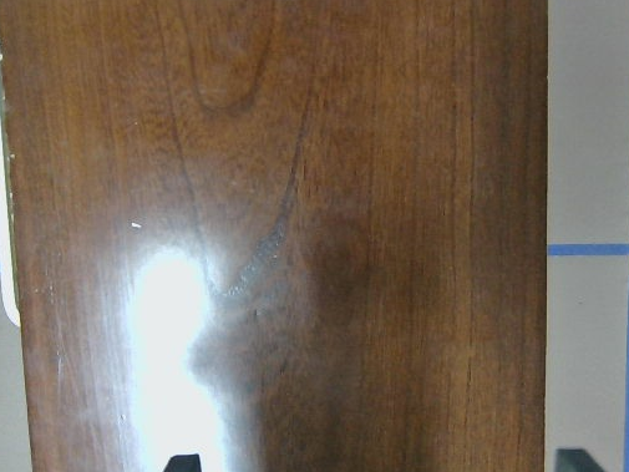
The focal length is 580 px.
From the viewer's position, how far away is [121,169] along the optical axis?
0.920ft

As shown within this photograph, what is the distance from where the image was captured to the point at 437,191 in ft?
0.919

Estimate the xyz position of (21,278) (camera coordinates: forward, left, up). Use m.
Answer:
(0.283, 0.142, -0.021)

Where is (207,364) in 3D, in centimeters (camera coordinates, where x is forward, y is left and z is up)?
(28.5, 5.3, -6.4)

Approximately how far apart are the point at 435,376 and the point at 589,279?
11.06 inches

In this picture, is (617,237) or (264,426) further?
(617,237)

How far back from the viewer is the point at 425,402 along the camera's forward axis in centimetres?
28.6

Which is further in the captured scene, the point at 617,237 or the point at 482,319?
the point at 617,237

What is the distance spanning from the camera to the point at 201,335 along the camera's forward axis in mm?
285

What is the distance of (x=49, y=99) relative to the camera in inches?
10.97

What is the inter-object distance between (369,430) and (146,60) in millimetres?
210

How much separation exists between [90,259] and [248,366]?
0.304 ft

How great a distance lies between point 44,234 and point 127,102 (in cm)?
7.5

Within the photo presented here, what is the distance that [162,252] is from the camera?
282 millimetres

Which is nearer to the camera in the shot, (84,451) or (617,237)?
(84,451)

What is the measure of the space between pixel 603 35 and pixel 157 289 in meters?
0.425

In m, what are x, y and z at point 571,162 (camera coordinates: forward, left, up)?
(0.492, -0.220, 0.063)

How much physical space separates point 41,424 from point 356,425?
15.7 cm

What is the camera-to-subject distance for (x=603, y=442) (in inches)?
19.96

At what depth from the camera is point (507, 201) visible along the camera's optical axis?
0.919 ft

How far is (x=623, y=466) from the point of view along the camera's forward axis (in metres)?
0.508
